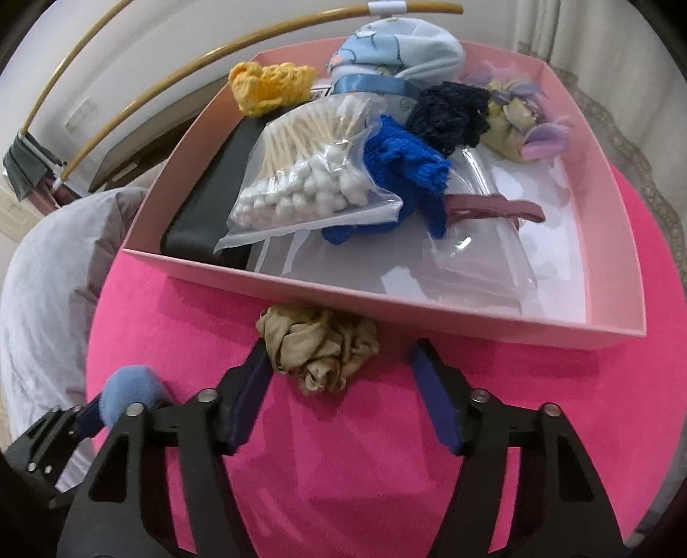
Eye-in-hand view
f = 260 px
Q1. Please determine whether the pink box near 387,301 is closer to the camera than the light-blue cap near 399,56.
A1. yep

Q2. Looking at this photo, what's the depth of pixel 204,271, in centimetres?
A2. 11.4 centimetres.

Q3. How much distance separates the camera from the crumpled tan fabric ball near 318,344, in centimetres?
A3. The camera is 10.8 centimetres from the crumpled tan fabric ball near 318,344.

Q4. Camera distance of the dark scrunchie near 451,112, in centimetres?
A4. Approximately 12.4 centimetres.

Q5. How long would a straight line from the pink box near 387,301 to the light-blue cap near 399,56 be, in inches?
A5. That's roughly 6.2 inches.

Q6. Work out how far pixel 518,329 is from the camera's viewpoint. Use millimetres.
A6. Roughly 85 millimetres.

